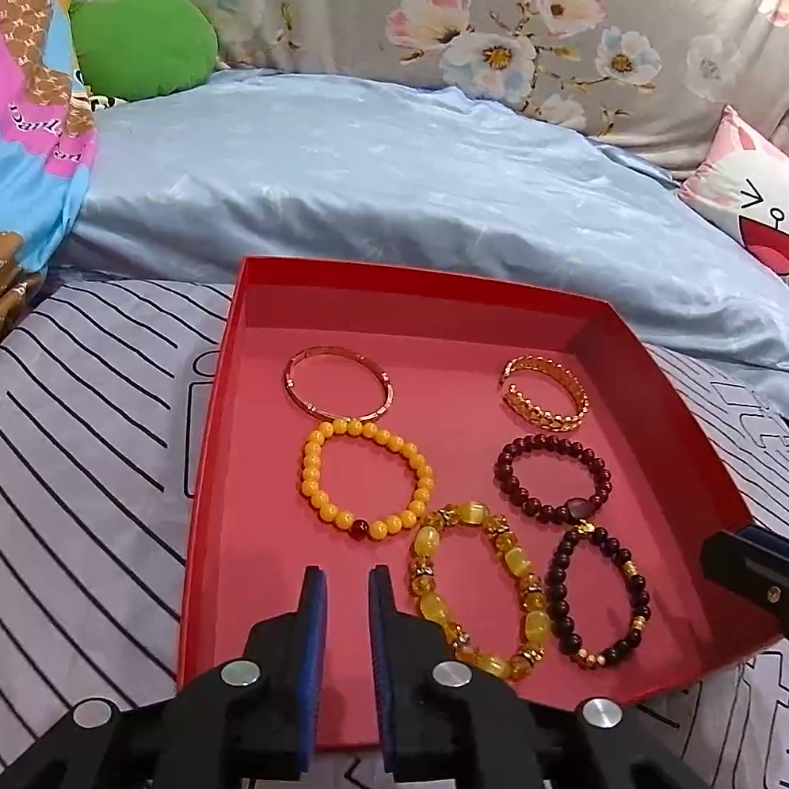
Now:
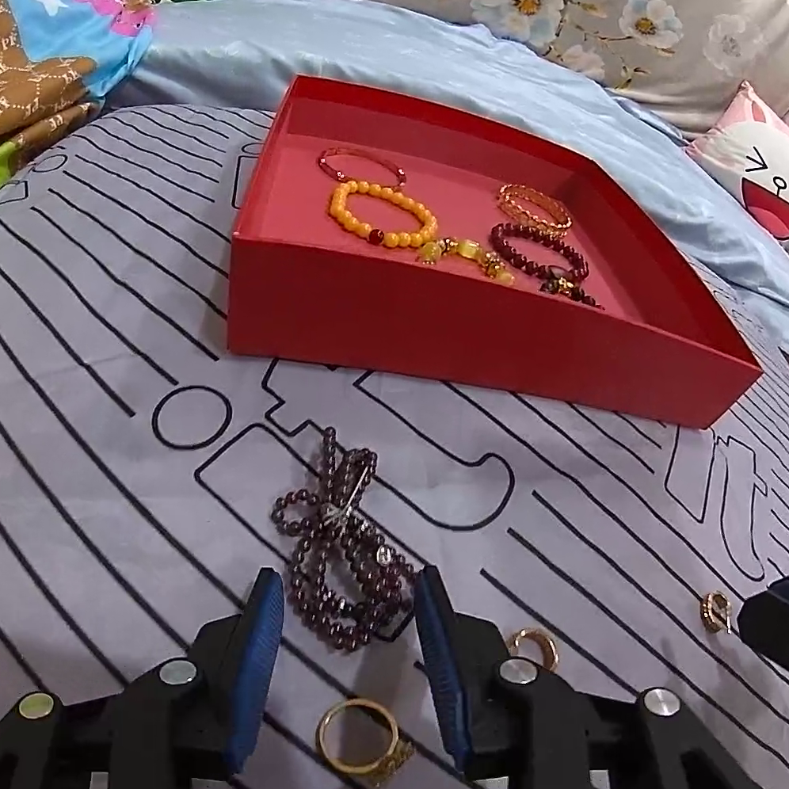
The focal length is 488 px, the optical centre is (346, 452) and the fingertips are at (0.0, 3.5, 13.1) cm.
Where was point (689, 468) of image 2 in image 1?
[707, 736]
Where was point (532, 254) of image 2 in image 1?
[547, 486]
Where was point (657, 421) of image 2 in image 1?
[680, 691]
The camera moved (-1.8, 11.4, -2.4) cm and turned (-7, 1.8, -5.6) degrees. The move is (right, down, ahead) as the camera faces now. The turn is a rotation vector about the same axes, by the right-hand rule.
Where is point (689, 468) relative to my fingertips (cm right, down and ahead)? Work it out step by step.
Same point in image 1: (707, 736)
Lens distortion: too large to triangulate
Depth ≈ 19.0 cm
Right of the camera ≈ 16.3 cm
Down from the camera ≈ 0.8 cm
Offset = (right, down, depth) - fingertips = (16.3, 0.8, 19.0) - (0.0, 3.5, 13.1) = (16.3, -2.7, 5.9) cm
Between the fingers? no
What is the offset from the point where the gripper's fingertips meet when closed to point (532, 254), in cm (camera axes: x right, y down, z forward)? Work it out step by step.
Same point in image 1: (547, 486)
Lens distortion: too large to triangulate
Depth ≈ 26.2 cm
Right of the camera ≈ 11.2 cm
Down from the camera ≈ -12.0 cm
Offset = (right, down, depth) - fingertips = (11.2, -12.0, 26.2) - (0.0, 3.5, 13.1) = (11.2, -15.5, 13.1) cm
Between the fingers? no
